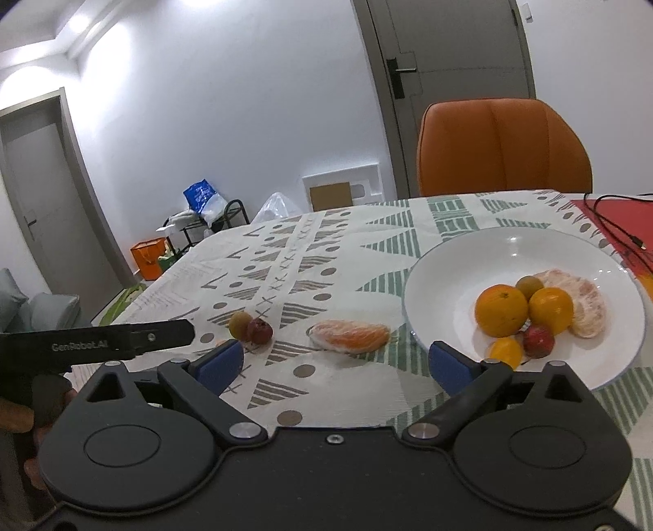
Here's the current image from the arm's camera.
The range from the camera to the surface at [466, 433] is 5 centimetres.
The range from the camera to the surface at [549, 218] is 33 centimetres.
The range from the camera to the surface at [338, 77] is 141 centimetres.
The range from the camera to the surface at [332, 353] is 25 centimetres.
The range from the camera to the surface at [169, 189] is 201 centimetres.
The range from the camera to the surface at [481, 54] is 115 centimetres.
